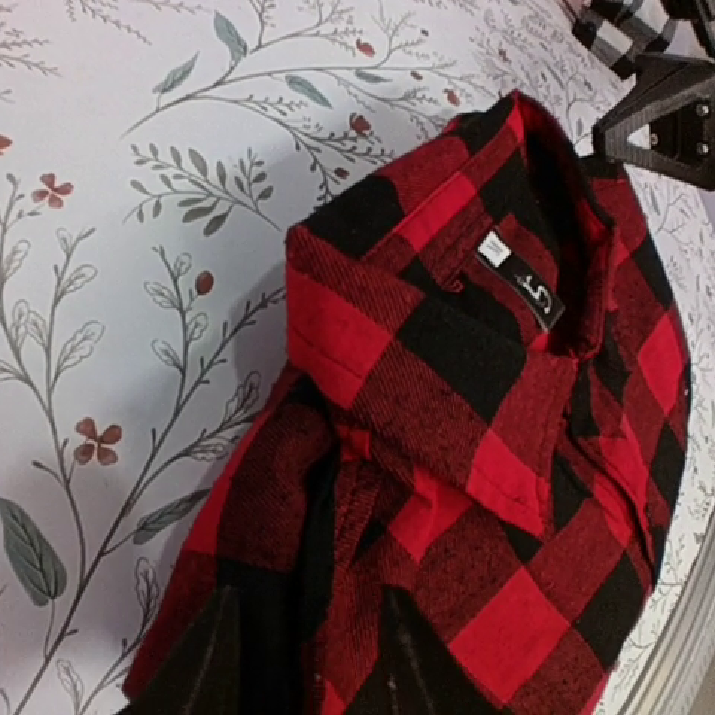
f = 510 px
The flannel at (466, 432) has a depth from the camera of 12.3 centimetres.
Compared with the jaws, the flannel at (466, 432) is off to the right.
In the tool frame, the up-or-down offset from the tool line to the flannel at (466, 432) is 1.6 centimetres up.
